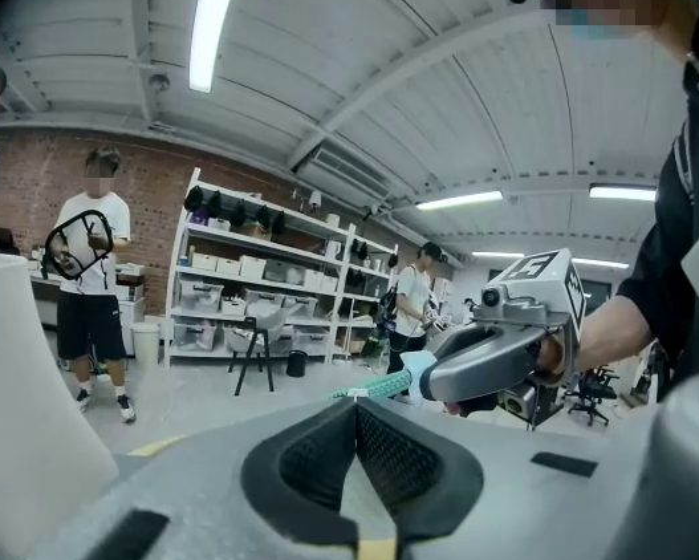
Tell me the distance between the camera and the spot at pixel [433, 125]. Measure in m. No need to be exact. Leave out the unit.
1.8
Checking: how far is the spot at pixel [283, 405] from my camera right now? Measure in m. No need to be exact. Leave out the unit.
1.6
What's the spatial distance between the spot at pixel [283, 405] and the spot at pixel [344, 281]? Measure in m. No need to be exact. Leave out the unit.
1.8
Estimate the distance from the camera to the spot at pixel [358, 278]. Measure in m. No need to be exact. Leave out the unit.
3.0
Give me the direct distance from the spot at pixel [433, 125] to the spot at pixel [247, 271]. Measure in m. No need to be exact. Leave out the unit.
2.6
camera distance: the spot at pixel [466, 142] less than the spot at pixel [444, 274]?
yes
